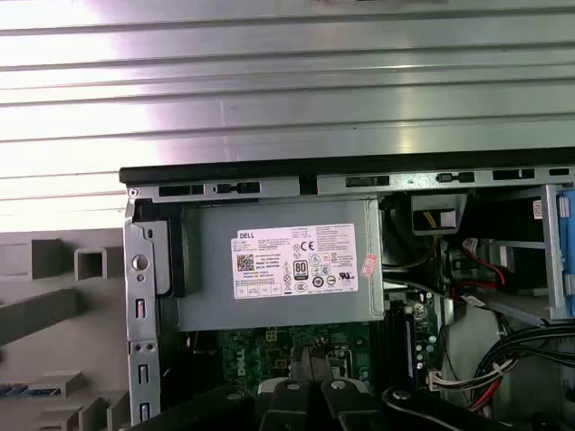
> nearer the camera? the spot at pixel x=568, y=320 or the grey fixture at pixel x=43, y=311
the spot at pixel x=568, y=320
> How far is the green motherboard at pixel x=270, y=353 located from the grey fixture at pixel x=43, y=311?
21.3 cm
> Depth to the spot at pixel x=76, y=180, please.
37.7 cm
